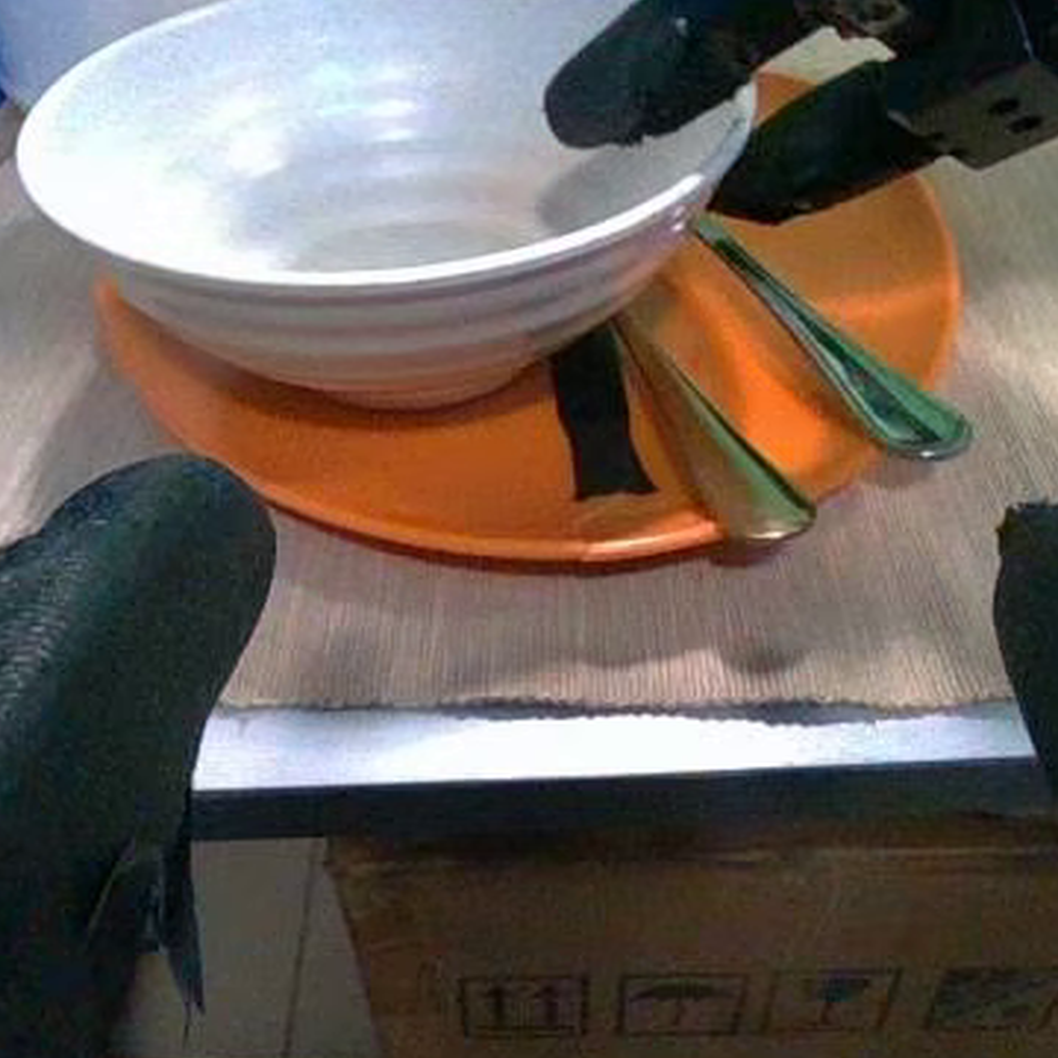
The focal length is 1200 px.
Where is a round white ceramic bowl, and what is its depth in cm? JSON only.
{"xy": [318, 174], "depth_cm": 32.0}
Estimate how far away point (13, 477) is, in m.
0.275
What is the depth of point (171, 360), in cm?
28.5
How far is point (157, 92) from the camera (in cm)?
29.9
